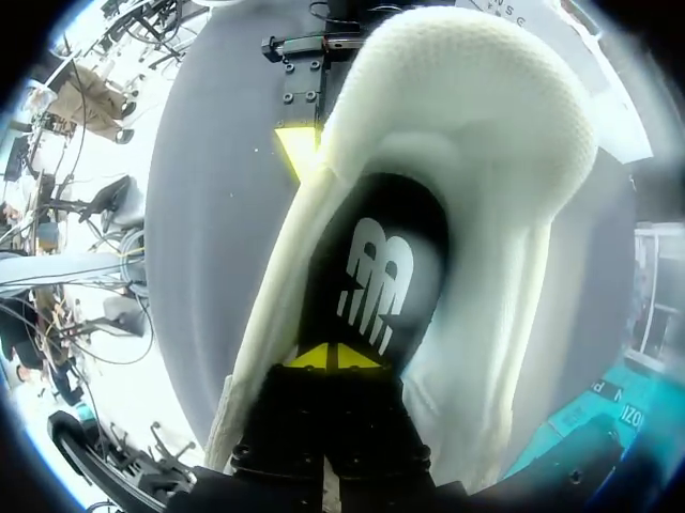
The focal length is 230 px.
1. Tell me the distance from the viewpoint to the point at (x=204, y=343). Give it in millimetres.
138 mm.
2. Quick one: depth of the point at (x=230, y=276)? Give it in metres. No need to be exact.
0.13 m.
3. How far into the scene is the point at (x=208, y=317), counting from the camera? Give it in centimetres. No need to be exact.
14 cm.
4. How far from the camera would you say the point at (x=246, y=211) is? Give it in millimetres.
131 mm.
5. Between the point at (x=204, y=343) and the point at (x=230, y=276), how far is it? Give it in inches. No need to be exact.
2 in.
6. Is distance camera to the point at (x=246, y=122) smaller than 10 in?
Yep.
